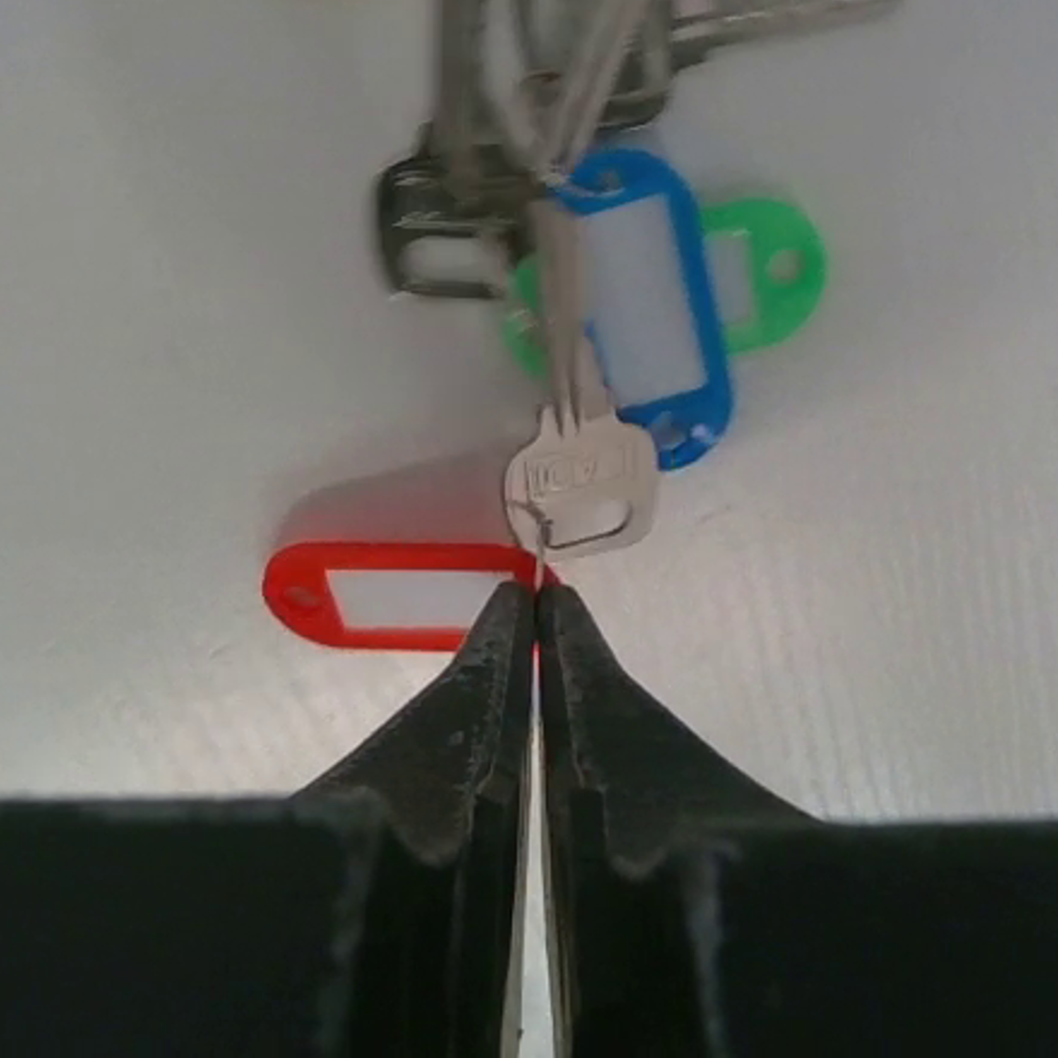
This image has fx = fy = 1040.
Suppose the silver key at (585, 482) is to be moved into the green tag at (773, 272)'s column of the photo. Is the needed shift toward the left? Answer: no
When passing the green tag at (773, 272) over to the silver key at (585, 482), does the object travel leftward in the photo? Answer: yes
Suppose a light puff of air blows the red tag at (388, 592) slightly toward the camera's right. Do the red tag at (388, 592) and the blue tag at (636, 301) end up further apart or closer together? Answer: closer together
